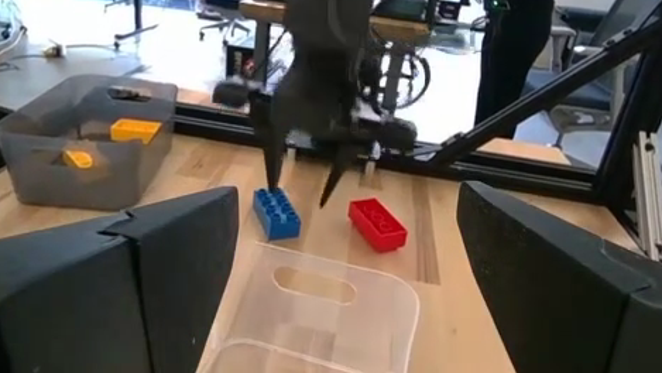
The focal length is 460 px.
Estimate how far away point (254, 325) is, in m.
0.354
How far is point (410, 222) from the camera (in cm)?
51.1
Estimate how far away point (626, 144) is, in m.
0.564
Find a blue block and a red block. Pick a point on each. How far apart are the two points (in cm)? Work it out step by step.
Blue block: at (277, 216), depth ≈ 45.5 cm
Red block: at (374, 221), depth ≈ 47.3 cm
Offset across the image ≈ 10.0 cm
Depth offset = 47.3 - 45.5 = 1.8 cm
Straight-line distance = √(offset across the image² + depth offset²) = √(10.0² + 1.8²) = 10.2 cm
